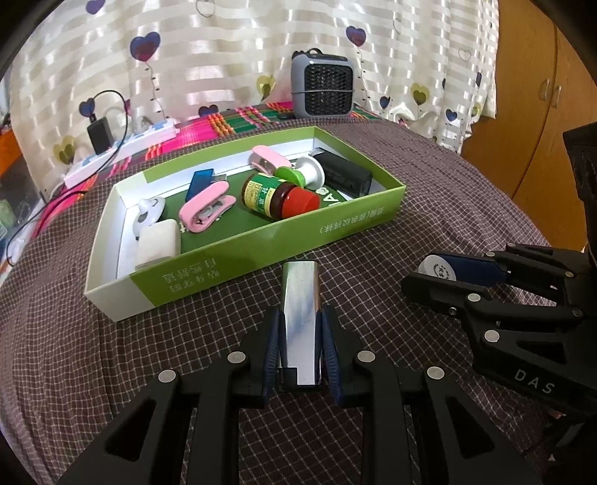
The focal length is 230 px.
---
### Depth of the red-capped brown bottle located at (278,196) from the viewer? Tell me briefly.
158 millimetres or so.

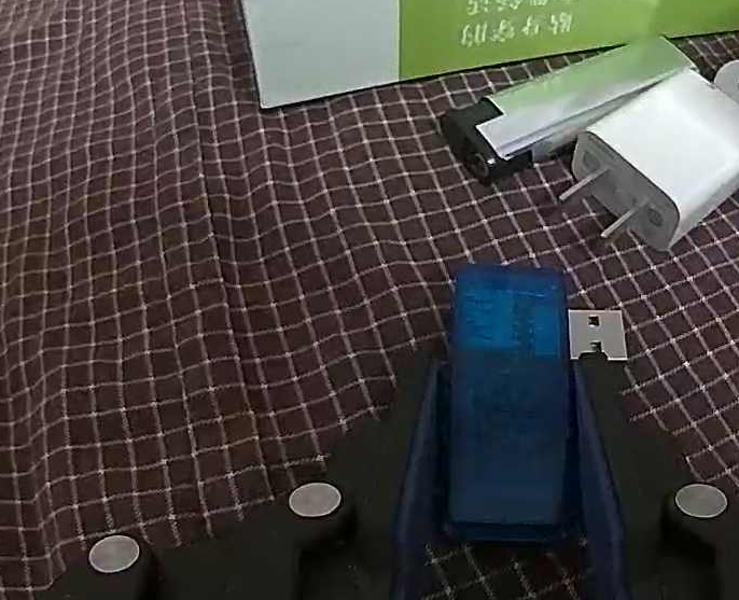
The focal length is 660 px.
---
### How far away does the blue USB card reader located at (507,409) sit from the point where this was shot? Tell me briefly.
About 112 millimetres.

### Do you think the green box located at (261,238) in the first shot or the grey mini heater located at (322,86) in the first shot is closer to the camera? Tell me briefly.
The green box is closer.

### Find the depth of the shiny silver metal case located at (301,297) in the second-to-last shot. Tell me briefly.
It's about 124 millimetres away.

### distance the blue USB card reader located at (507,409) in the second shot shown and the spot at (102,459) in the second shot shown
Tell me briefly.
It's about 78 millimetres.

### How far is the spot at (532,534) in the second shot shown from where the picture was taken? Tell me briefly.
The spot at (532,534) in the second shot shown sits about 105 millimetres away.

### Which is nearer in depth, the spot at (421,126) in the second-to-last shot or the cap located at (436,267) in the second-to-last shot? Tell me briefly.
The cap located at (436,267) in the second-to-last shot, by the look of it.

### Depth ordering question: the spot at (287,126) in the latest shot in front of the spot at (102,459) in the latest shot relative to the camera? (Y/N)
N.

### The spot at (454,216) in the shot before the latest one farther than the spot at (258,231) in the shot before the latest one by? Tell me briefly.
Approximately 73 millimetres.

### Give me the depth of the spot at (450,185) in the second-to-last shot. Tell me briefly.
It's 241 millimetres away.

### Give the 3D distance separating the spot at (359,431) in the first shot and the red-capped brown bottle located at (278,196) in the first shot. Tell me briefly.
Best guess: 155 millimetres.

